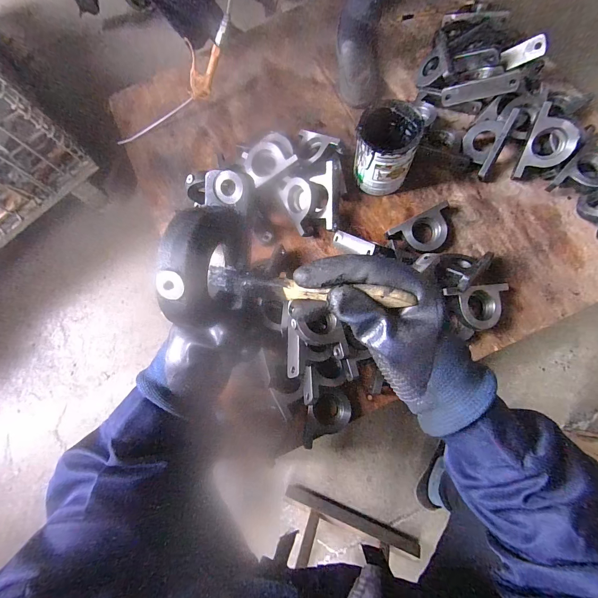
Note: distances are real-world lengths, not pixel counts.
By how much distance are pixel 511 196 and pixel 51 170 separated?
108.7 cm

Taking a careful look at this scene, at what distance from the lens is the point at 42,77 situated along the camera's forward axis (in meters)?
1.123

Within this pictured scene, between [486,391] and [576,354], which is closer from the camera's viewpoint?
[486,391]

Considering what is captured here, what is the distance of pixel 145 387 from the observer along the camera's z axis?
288 millimetres

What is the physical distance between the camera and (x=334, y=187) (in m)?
0.700

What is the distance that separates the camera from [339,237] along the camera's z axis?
0.711 metres

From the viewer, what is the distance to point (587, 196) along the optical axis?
0.671 meters

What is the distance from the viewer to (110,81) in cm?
111.9

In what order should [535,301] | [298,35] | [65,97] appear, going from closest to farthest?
1. [535,301]
2. [298,35]
3. [65,97]

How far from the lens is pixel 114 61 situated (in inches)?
42.86

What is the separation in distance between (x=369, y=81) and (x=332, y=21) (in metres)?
0.285

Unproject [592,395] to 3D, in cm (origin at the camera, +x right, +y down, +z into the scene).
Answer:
(66.5, 21.9, 70.5)

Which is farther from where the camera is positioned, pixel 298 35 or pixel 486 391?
pixel 298 35

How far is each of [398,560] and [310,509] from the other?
205 mm

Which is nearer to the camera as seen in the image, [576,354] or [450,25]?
[576,354]

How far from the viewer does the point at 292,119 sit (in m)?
0.829

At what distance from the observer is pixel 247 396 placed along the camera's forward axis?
640 millimetres

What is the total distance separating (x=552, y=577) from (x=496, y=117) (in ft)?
2.749

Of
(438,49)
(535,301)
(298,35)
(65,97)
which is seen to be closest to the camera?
(535,301)

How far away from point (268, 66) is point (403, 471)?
3.566 feet

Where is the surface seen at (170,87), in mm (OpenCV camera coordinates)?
(-361, -596, 877)

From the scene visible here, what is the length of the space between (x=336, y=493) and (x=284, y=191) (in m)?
0.705

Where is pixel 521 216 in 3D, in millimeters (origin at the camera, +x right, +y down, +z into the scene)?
(501, -186, 703)
